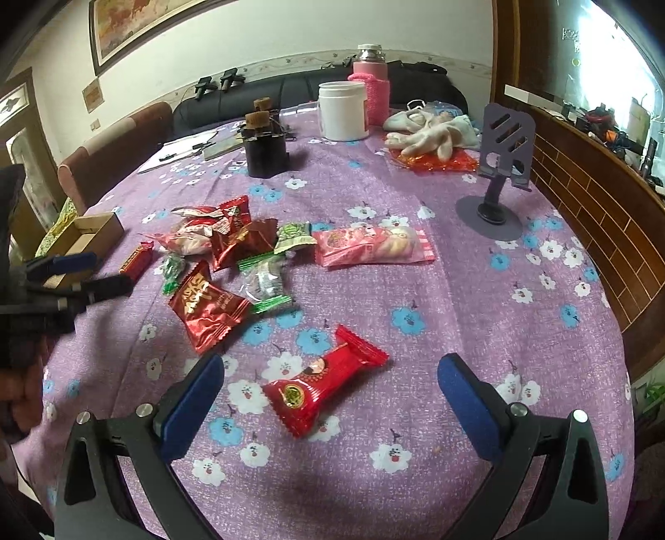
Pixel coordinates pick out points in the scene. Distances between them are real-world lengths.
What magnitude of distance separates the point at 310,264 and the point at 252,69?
68.69 inches

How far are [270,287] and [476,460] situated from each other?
17.7 cm

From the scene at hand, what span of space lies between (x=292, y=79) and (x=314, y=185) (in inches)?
53.07

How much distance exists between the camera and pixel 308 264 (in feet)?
0.689

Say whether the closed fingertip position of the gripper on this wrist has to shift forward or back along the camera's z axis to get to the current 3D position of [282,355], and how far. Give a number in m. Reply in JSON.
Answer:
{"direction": "forward", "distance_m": 0.029}

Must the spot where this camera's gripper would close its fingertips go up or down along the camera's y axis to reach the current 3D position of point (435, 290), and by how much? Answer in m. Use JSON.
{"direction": "up", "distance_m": 0.029}

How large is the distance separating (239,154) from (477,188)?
40.4 cm

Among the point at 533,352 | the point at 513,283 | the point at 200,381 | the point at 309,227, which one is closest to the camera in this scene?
the point at 200,381

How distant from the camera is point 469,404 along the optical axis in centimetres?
7.5

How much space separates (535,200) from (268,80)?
1575 mm

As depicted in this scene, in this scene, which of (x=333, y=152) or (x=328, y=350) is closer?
(x=328, y=350)

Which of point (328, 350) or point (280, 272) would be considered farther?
point (280, 272)

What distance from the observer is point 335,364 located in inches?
5.23

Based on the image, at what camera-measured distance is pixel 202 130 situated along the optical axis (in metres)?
1.257

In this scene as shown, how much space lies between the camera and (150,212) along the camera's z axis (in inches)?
12.35

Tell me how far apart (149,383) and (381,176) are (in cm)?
30.6

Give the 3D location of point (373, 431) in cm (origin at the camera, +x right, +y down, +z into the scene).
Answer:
(2.3, 8.4, 12.2)

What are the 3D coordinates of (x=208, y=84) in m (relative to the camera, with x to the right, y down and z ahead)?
(-0.815, -1.289, 1.168)

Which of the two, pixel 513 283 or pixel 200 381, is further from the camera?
pixel 513 283

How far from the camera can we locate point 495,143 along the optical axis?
183mm

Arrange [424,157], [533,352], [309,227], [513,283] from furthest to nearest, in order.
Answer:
[424,157] > [309,227] > [513,283] > [533,352]

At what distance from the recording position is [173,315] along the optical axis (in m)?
0.185

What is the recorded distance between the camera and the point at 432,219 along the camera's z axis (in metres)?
0.216

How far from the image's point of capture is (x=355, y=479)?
0.104 metres

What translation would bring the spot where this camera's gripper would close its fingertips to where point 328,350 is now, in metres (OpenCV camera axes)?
(-0.003, 0.008, 0.029)

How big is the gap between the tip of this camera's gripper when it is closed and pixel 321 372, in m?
0.015

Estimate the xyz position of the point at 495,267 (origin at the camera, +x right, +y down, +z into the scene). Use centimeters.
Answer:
(14.4, -1.0, 19.1)
